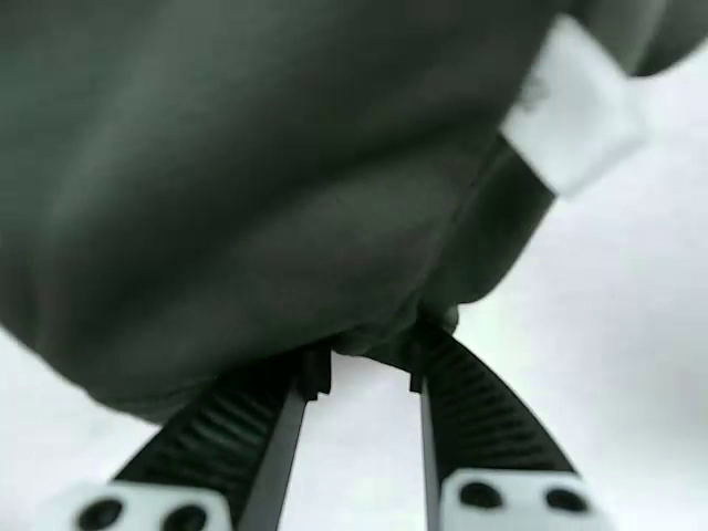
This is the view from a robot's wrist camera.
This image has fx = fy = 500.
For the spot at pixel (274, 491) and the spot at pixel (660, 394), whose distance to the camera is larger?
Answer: spot at pixel (660, 394)
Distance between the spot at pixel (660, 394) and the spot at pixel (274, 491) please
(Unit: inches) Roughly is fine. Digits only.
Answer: 4
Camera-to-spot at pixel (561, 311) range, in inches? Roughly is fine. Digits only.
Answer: 5
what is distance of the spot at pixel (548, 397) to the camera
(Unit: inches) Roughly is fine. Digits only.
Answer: 6
